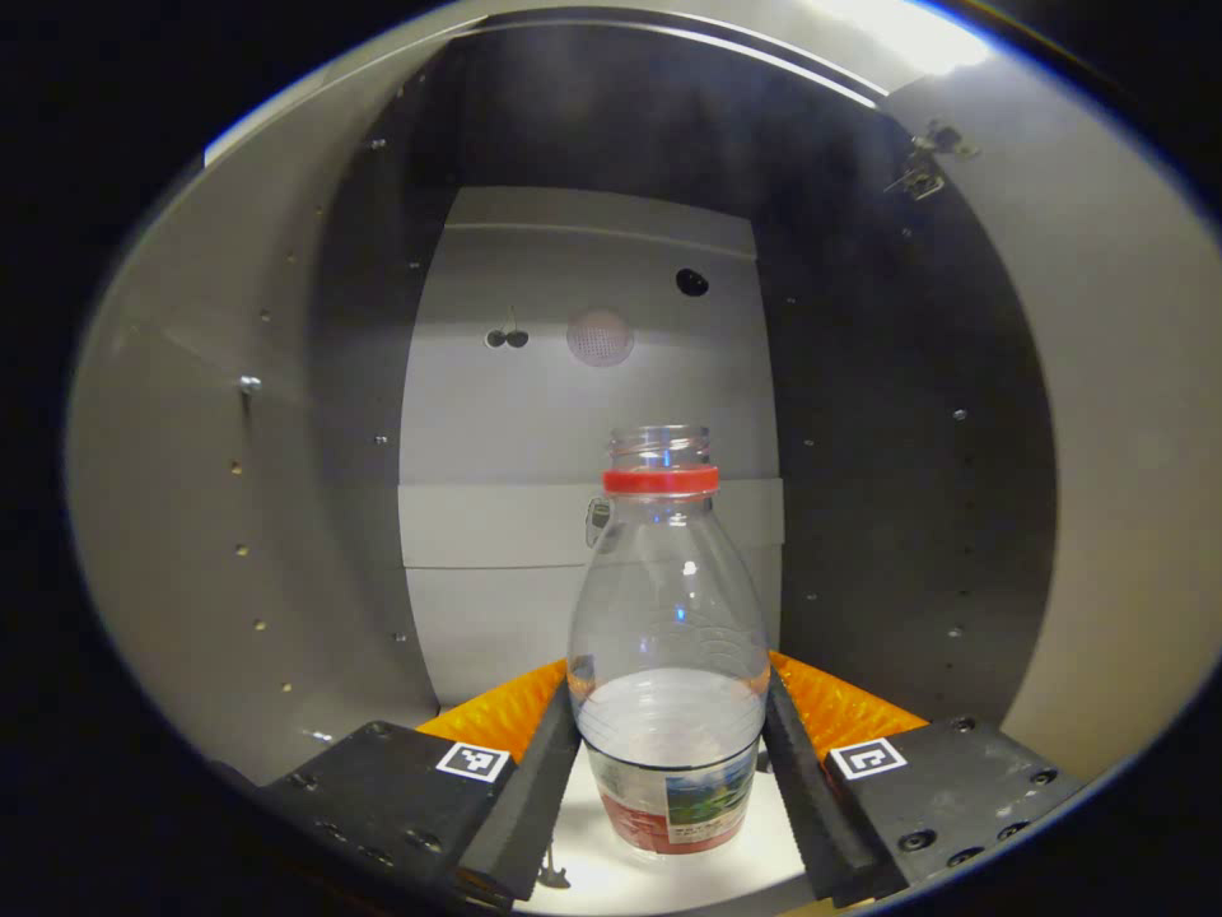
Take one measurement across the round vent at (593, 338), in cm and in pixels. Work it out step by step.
Real span: about 6.2 cm
Edges: (565, 338), (633, 338)
Apparent span = 633 - 565 = 68 px
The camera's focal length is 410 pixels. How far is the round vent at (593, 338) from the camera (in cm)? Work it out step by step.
Distance from the camera = focal length * real span / apparent span = 410 * 6.2 / 68 = 37.4 cm
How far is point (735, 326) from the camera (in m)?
0.398
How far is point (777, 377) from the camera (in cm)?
39.9
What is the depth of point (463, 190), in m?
0.313
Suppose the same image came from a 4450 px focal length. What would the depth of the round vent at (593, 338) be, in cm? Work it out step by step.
Distance from the camera = focal length * real span / apparent span = 4450 * 6.2 / 68 = 405.7 cm
